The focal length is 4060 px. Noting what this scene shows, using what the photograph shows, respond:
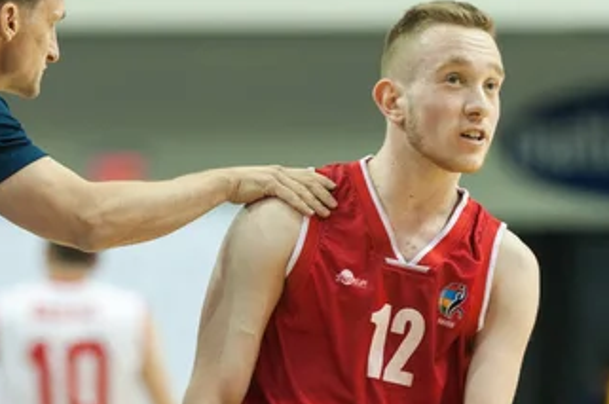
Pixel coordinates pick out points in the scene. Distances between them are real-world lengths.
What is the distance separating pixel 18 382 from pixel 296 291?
7323 millimetres

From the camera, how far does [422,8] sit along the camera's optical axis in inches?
302

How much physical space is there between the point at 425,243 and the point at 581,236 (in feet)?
65.4

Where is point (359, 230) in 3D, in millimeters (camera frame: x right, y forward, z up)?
(104, 7673, -54)

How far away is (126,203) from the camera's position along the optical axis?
742cm

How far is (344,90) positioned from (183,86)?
1.07 meters

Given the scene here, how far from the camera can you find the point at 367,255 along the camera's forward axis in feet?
25.1

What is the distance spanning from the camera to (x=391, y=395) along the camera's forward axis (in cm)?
763

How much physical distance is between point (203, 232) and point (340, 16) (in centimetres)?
202

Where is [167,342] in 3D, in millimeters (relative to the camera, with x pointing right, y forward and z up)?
(-904, 26866, -930)

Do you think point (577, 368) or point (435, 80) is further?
point (577, 368)

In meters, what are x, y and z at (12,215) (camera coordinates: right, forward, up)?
(-0.52, 7.26, -0.02)

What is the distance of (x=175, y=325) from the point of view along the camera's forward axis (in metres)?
26.9

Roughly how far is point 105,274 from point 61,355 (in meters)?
12.0

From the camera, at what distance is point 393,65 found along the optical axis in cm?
774

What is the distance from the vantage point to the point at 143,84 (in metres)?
27.0

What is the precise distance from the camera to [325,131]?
89.0 ft

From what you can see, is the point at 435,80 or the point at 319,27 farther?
the point at 319,27

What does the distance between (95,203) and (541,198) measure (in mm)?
20140

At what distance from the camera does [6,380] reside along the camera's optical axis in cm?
1490

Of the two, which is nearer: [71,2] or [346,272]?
[346,272]
